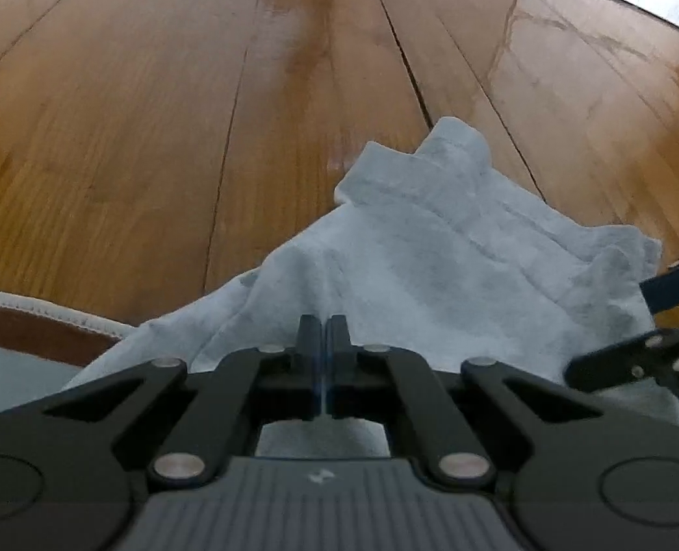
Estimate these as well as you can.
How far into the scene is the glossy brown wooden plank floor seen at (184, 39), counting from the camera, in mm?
343 millimeters
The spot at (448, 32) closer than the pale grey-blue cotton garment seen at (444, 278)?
No
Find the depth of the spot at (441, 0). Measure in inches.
21.0 inches
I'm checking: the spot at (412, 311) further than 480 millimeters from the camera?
No
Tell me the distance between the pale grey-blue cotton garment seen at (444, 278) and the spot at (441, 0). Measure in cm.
47.1 centimeters
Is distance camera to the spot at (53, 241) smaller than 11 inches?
Yes
